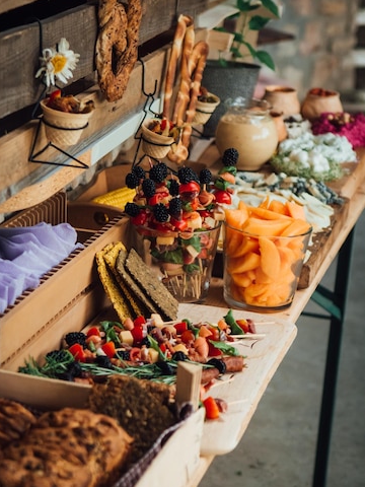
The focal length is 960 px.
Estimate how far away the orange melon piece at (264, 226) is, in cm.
268.2
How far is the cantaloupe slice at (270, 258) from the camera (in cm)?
263.5
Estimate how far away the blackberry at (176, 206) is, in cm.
260.7
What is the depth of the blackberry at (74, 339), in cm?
238.5
